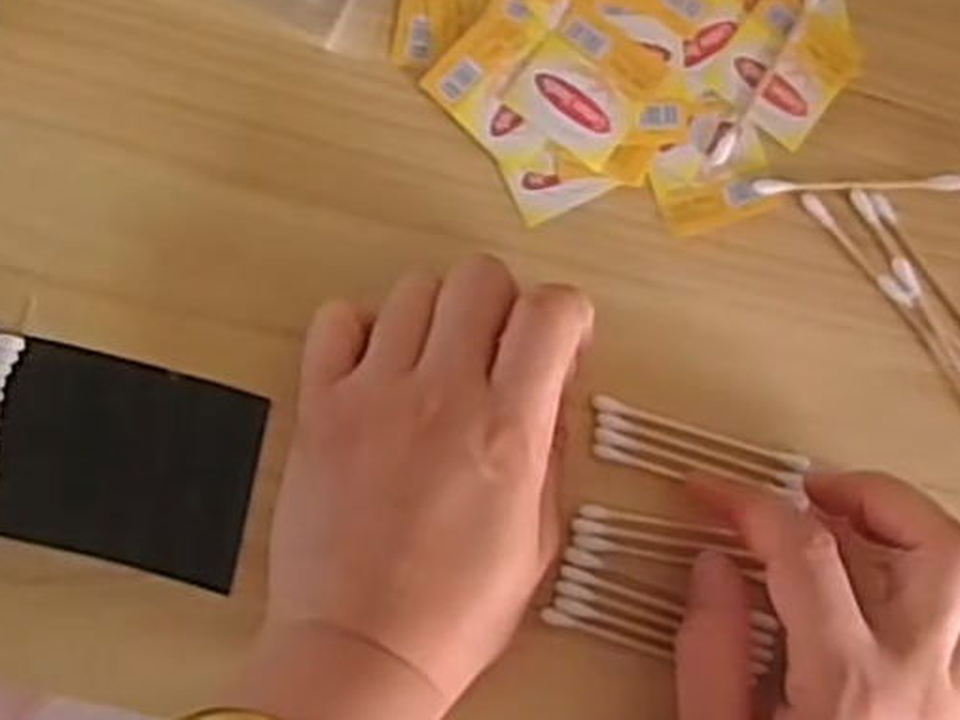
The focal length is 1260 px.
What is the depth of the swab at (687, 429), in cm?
40.7
